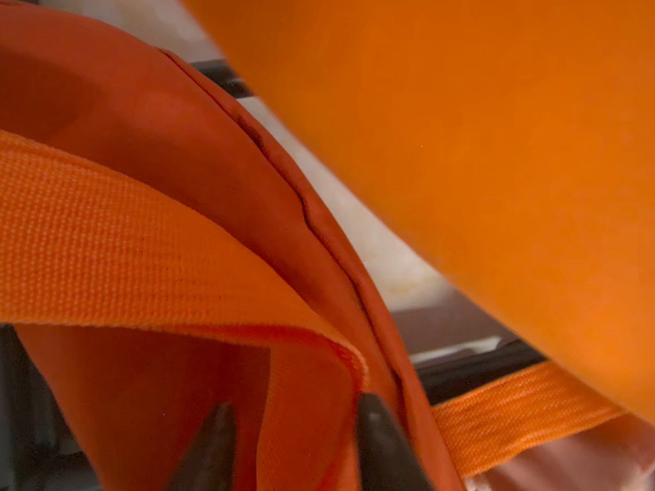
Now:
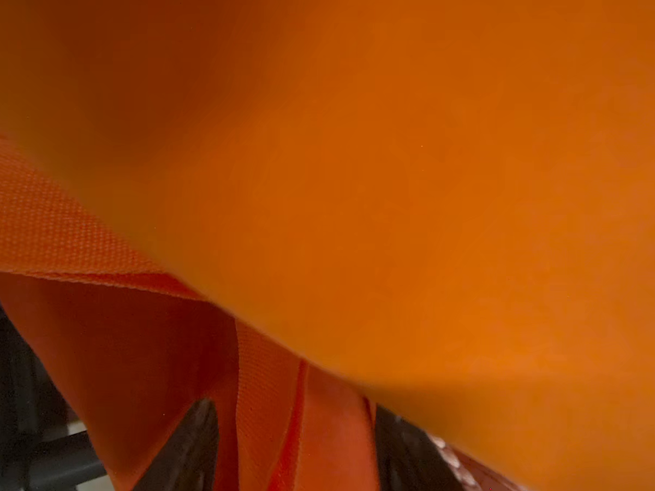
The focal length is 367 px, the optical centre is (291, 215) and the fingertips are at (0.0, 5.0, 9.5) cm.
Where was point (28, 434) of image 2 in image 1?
[44, 447]
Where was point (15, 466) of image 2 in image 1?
[31, 480]
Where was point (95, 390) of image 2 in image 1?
[106, 429]
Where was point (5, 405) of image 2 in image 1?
[22, 413]
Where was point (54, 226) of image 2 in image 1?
[76, 265]
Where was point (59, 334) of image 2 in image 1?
[70, 361]
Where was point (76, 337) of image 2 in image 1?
[89, 366]
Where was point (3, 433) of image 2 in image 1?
[19, 445]
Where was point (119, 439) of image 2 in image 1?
[132, 484]
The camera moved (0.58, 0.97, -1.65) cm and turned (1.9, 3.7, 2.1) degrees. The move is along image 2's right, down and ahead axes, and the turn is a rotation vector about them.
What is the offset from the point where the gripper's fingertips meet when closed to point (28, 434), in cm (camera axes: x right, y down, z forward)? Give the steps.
In image 1: (44, 447)
Lens distortion: small
Without the rotation = (44, 447) rotated by (-1.9, -3.7, -2.1) degrees = (11, 486)
Shift in y = 486 - 434 = 52 px
Pixels from centre = 486 - 215 = 271 px
Depth = (focal length · move down - pixels from centre · move ahead) / shift = (367 · 0.97 - 271 · (-1.65)) / 52 = (355.99 - (-447.15)) / 52 = 803.14 / 52 = 15.4 cm
Right of the camera ≈ -11.1 cm
Down from the camera ≈ 8.7 cm
From the fingertips = (right, down, depth) - fingertips = (-11.1, 8.7, 15.4) - (0.0, 5.0, 9.5) = (-11.1, 3.7, 5.9) cm
Is that point where the fingertips would close? no
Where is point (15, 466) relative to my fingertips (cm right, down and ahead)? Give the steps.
In image 1: (31, 480)
Lens distortion: small
Without the rotation = (31, 480) rotated by (-1.9, -3.7, -2.1) degrees = (-3, 524)
Shift in y = 524 - 466 = 58 px
Pixels from centre = 524 - 215 = 309 px
Depth = (focal length · move down - pixels from centre · move ahead) / shift = (367 · 0.97 - 309 · (-1.65)) / 58 = (355.99 - (-509.85)) / 58 = 865.84 / 58 = 14.9 cm
Right of the camera ≈ -11.2 cm
Down from the camera ≈ 9.6 cm
From the fingertips = (right, down, depth) - fingertips = (-11.2, 9.6, 14.9) - (0.0, 5.0, 9.5) = (-11.2, 4.6, 5.4) cm
Is that point where the fingertips would close? no
